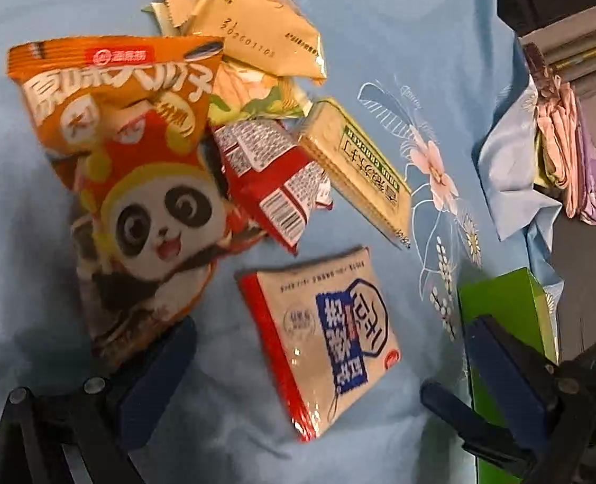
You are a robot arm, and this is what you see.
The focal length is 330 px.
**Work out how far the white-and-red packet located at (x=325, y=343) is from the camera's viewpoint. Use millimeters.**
The camera is 136 mm from the white-and-red packet located at (x=325, y=343).

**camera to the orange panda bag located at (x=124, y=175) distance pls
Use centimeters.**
Close to 8 cm.

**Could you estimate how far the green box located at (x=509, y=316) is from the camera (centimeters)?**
Its depth is about 23 cm.

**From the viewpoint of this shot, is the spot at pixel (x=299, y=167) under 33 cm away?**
yes

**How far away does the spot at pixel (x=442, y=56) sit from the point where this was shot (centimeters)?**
I'd say 41 cm.

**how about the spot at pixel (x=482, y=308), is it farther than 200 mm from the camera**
yes

